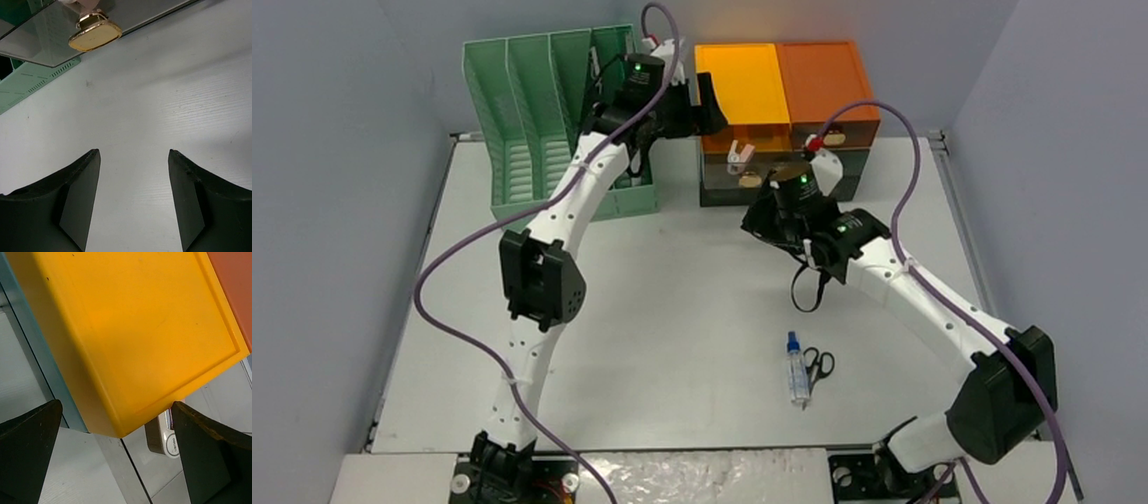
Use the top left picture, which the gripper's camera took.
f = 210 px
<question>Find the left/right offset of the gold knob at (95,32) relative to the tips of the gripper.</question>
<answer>Left 2.6cm</answer>
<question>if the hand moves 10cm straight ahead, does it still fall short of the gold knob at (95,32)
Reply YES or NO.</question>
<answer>NO</answer>
